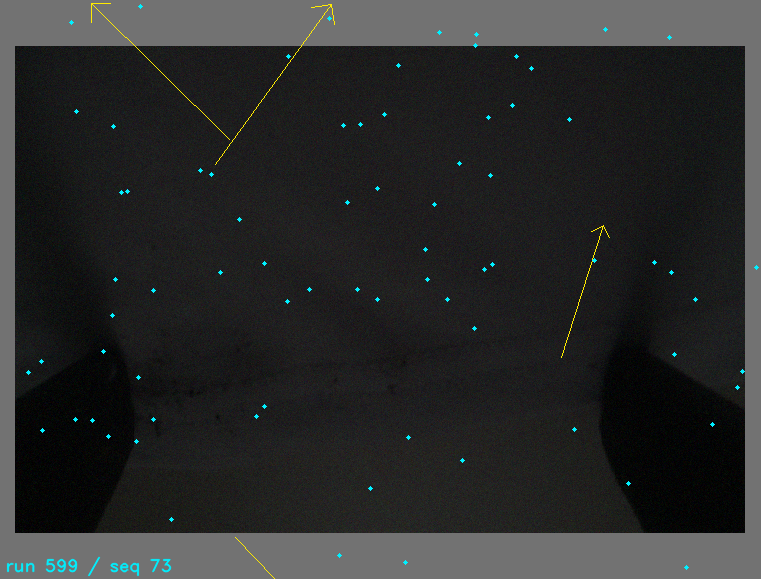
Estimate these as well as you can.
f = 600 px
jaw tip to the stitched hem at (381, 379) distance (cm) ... 0.3
